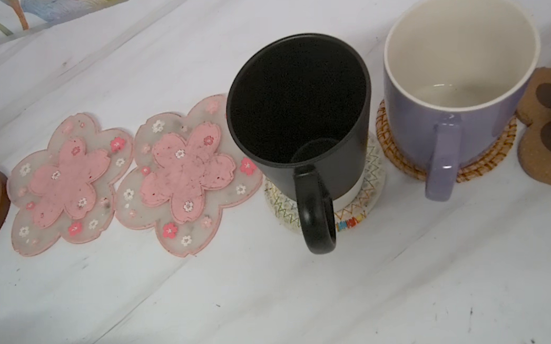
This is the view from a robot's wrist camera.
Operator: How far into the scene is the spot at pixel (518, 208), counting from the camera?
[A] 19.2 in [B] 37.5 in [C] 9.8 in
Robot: C
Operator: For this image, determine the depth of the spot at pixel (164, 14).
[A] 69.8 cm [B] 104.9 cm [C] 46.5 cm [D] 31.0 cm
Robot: C
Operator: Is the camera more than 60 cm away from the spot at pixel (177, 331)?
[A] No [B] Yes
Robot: A
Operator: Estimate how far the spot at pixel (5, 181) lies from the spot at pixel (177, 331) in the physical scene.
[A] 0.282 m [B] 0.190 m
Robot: A
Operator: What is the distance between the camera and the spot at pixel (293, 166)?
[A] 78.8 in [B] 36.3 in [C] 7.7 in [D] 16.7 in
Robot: C
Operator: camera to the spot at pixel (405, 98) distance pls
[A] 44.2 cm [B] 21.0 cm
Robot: B
